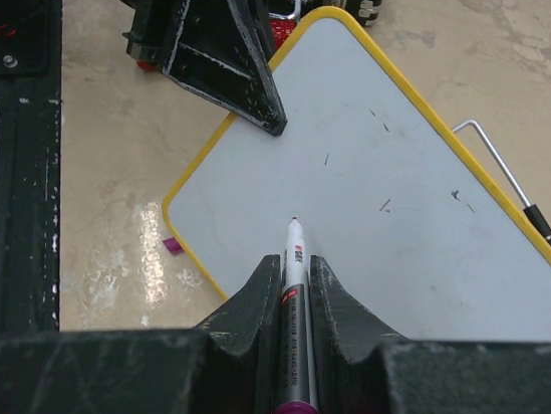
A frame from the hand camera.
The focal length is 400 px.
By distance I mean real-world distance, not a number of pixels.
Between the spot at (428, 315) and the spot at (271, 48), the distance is 19 cm.
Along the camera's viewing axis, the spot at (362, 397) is 5 cm out.
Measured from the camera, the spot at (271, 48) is 25 cm away.
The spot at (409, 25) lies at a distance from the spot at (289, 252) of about 48 cm.
